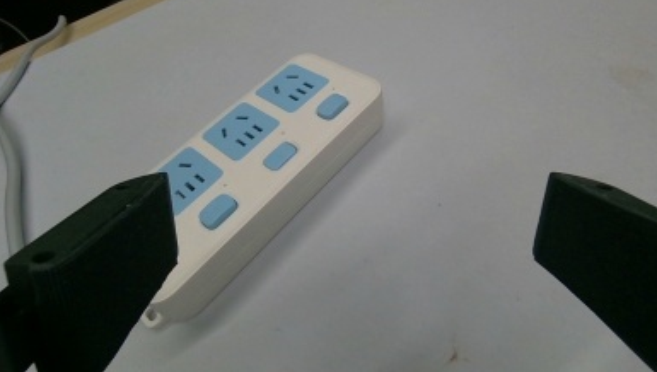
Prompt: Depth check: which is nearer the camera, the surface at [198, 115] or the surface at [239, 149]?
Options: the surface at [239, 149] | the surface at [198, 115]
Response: the surface at [239, 149]

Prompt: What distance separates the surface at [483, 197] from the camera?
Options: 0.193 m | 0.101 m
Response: 0.193 m

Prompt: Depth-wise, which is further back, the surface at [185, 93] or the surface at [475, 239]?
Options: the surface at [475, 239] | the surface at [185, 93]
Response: the surface at [185, 93]

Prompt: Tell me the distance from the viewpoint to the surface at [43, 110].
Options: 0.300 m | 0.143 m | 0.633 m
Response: 0.300 m

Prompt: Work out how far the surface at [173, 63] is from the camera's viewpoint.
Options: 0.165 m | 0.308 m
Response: 0.308 m

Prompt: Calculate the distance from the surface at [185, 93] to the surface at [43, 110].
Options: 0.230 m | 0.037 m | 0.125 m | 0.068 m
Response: 0.125 m

